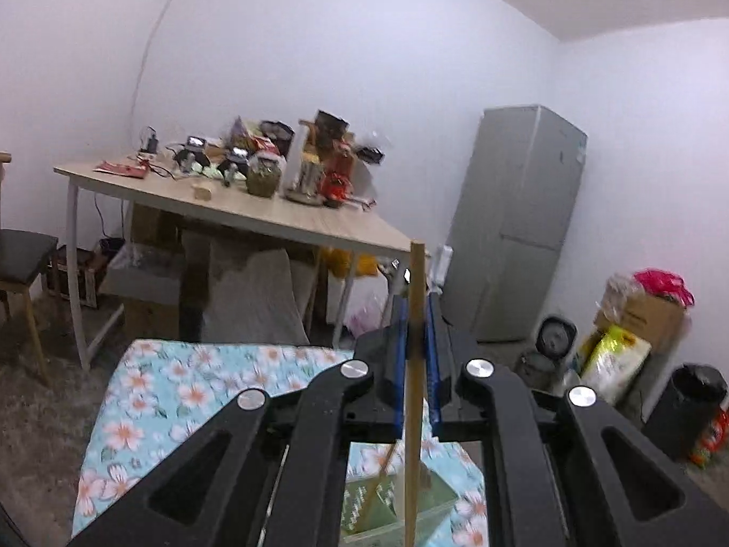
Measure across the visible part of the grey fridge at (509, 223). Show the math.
True size ≈ 87.1 cm
Edge pixels: (455, 208), (565, 239)
Apparent size = √((565 − 455)² + (239 − 208)²) = 114 px
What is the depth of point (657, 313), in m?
1.336
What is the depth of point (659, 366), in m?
1.440
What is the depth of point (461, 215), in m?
2.491
